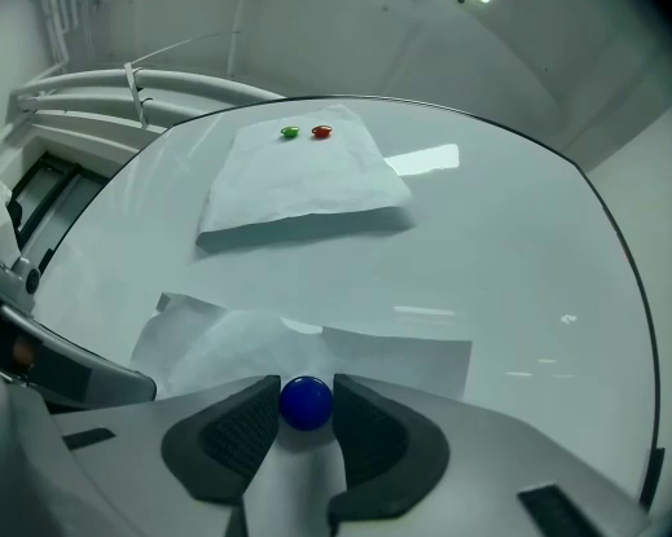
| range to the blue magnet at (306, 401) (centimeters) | 9.3 |
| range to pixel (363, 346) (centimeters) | 11.1 |
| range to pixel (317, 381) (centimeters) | 10.7 |
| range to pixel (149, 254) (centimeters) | 15.6 |
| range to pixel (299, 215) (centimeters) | 15.5 |
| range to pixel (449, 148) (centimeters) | 24.1 |
